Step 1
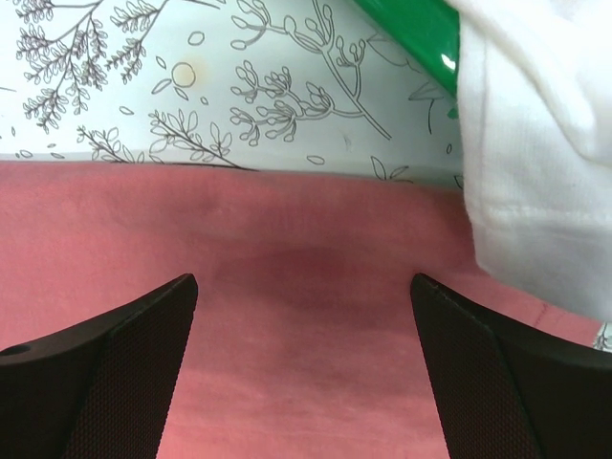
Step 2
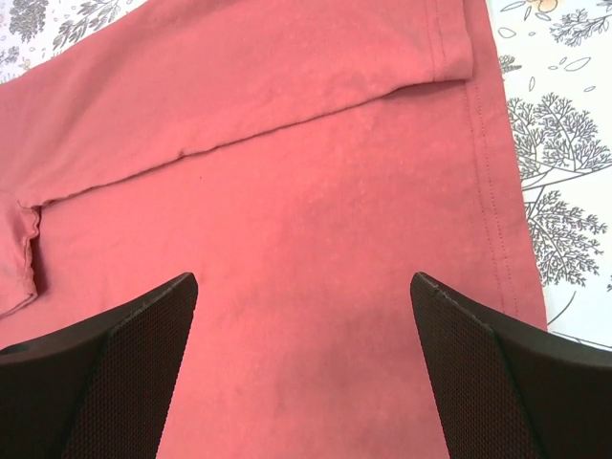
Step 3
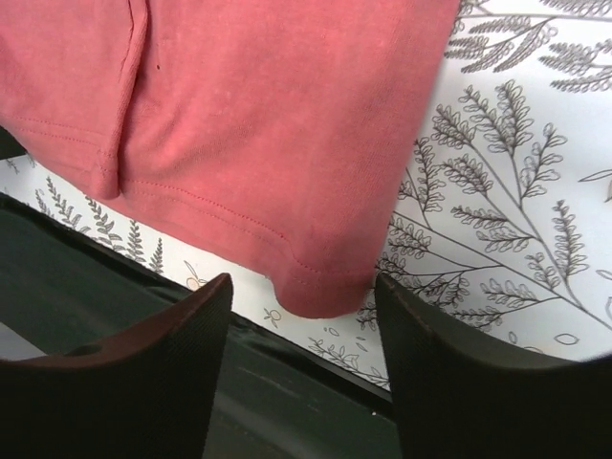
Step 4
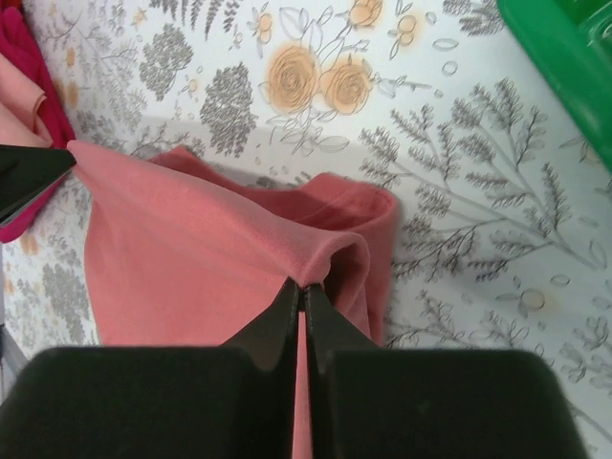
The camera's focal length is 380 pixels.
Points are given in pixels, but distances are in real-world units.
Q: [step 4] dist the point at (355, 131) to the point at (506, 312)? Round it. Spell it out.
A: twelve centimetres
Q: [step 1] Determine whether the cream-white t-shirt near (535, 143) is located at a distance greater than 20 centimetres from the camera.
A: no
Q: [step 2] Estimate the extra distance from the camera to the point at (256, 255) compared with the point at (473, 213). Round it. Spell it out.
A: five centimetres
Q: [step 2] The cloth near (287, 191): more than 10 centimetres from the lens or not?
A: yes
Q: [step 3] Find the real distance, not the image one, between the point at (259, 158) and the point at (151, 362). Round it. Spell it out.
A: ten centimetres
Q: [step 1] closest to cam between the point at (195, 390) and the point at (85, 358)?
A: the point at (85, 358)
